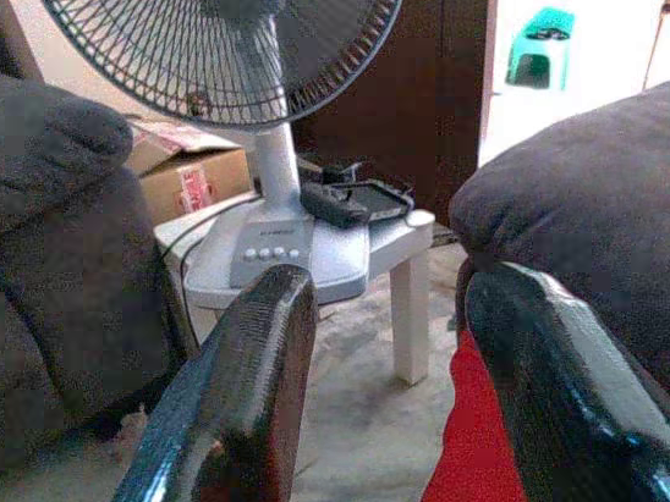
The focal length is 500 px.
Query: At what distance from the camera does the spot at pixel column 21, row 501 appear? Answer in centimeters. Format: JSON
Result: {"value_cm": 83.9}
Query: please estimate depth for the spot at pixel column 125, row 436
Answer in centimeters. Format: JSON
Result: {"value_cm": 88.0}
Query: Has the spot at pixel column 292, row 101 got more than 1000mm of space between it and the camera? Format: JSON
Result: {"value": false}
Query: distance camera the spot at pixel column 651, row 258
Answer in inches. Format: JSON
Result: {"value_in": 12.1}
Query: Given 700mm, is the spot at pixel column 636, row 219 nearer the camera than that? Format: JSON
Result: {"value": true}
